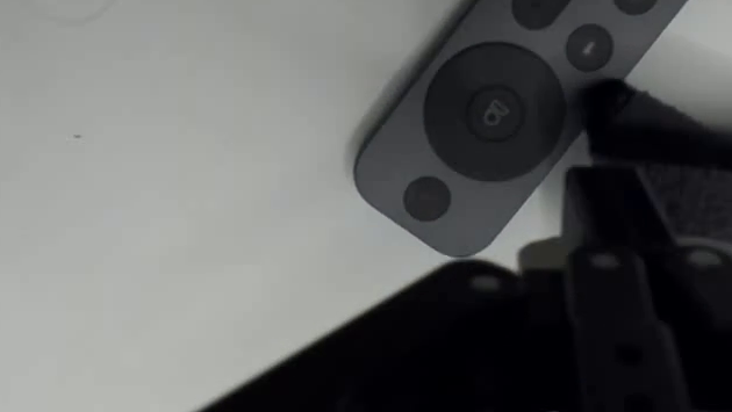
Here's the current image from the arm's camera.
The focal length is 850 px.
- Guess how far the spot at pixel (95, 31) is from the lens.
(A) 42.3cm
(B) 79.1cm
(C) 22.6cm
(D) 12.1cm
- (C)
- How far away from the viewer does the spot at pixel (263, 51) sit?
(A) 11.3cm
(B) 46.3cm
(C) 5.6cm
(D) 22.8cm
- (D)
- Find the distance between the spot at pixel (71, 146) and the camera.
(A) 11.5cm
(B) 48.6cm
(C) 23.7cm
- (C)
